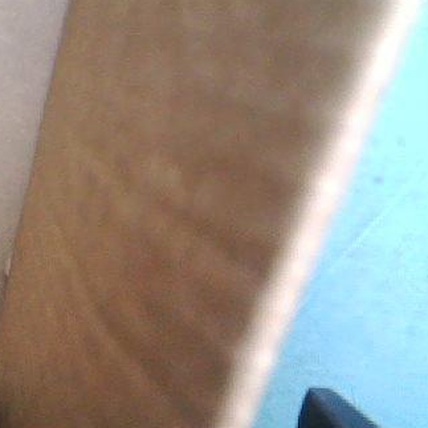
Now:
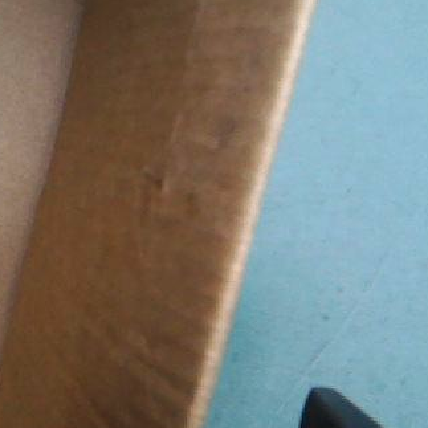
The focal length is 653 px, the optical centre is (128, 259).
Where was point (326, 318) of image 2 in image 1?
[379, 181]
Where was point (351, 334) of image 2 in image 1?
[410, 203]
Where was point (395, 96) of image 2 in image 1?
out of view
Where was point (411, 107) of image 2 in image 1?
out of view
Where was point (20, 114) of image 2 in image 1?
out of view
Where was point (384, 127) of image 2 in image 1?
out of view
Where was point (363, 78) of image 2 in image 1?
out of view
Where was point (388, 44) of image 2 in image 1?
out of view
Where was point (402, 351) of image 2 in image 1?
out of view
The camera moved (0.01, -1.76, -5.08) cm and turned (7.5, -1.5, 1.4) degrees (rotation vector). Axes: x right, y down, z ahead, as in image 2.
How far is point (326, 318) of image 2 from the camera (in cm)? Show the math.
In image 1: (379, 181)
Lens distortion: small
Without the rotation = (379, 181) rotated by (-7.5, 1.5, -1.4) degrees = (396, 260)
Disparity in x = 396 - 326 = 70 px
Pixels from centre = 396 - 128 = 268 px
Depth = (focal length * move right - pixels from centre * move ahead) / disparity = (653 * 0.01 - 268 * (-5.08)) / 70 = (6.53 - (-1361.44)) / 70 = 1367.97 / 70 = 19.5 cm
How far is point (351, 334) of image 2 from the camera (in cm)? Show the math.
In image 1: (410, 203)
Lens distortion: small
Without the rotation = (410, 203) rotated by (-7.5, 1.5, -1.4) degrees = (429, 281)
Disparity in x = 429 - 351 = 78 px
Pixels from centre = 429 - 128 = 301 px
Depth = (focal length * move right - pixels from centre * move ahead) / disparity = (653 * 0.01 - 301 * (-5.08)) / 78 = (6.53 - (-1529.08)) / 78 = 1535.61 / 78 = 19.7 cm
